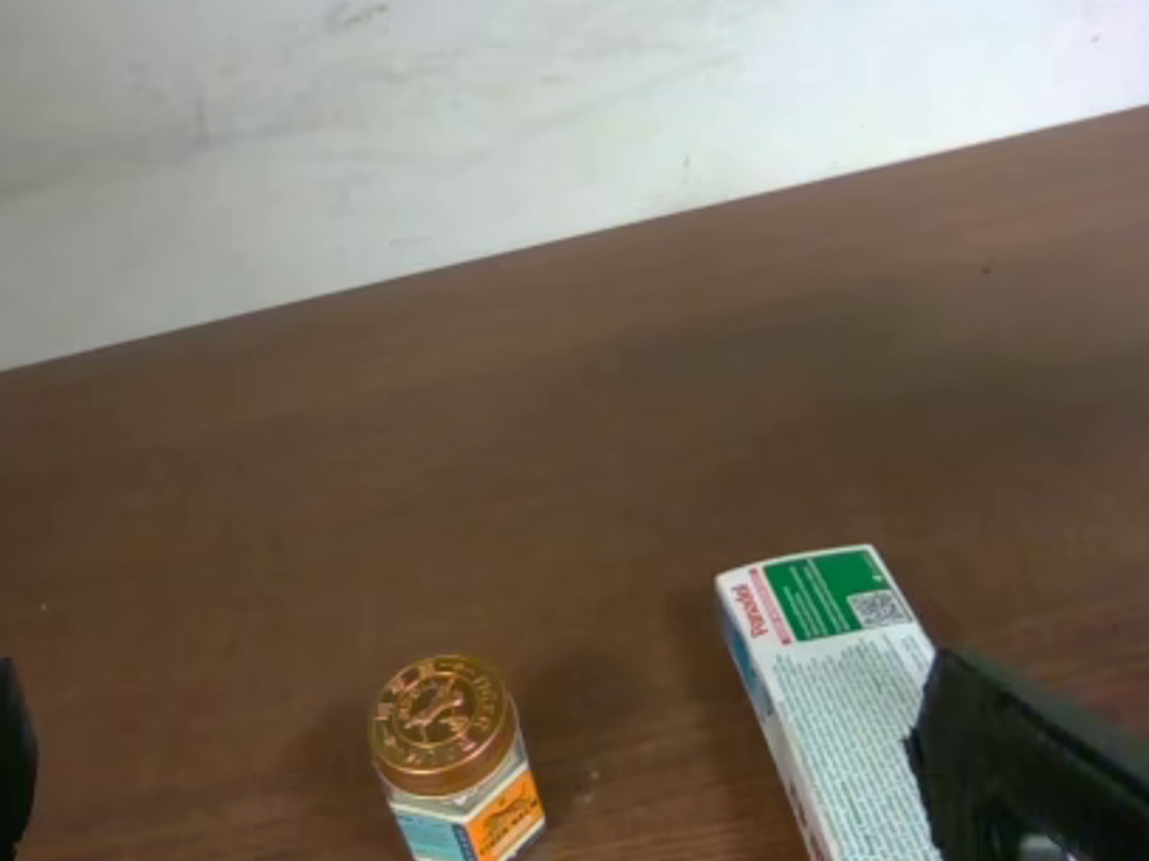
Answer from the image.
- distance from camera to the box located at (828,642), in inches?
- about 10.4 inches
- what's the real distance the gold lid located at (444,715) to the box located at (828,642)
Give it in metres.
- about 0.113 metres
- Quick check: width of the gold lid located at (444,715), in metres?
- about 0.039 metres
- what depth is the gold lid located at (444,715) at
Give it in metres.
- about 0.240 metres
